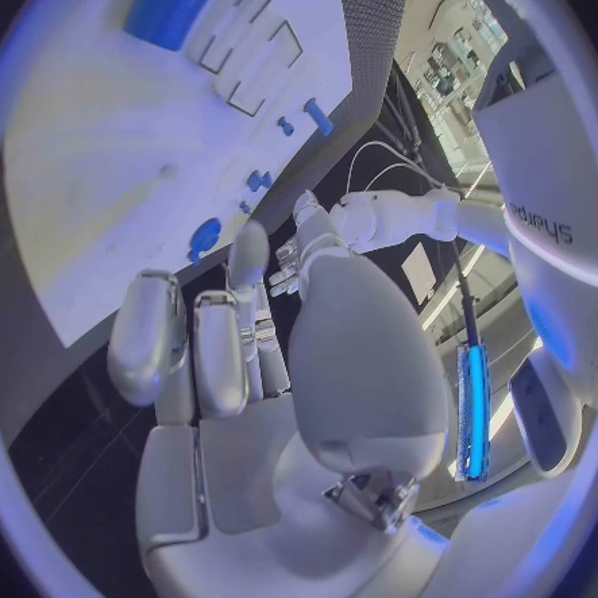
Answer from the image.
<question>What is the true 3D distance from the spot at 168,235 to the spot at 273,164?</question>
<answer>7.6 inches</answer>
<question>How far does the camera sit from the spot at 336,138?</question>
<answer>15.3 inches</answer>
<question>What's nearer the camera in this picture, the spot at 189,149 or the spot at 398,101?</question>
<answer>The spot at 189,149</answer>
